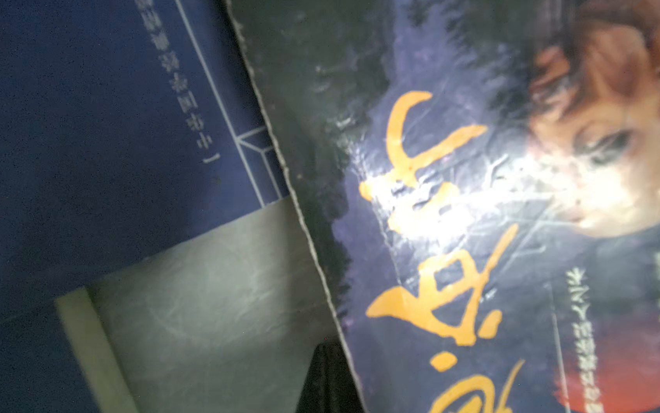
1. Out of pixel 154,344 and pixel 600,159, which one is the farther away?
pixel 154,344
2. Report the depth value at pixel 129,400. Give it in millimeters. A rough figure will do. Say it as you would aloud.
eighty-three millimetres
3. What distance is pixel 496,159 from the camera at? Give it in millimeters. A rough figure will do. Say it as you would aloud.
sixty-one millimetres
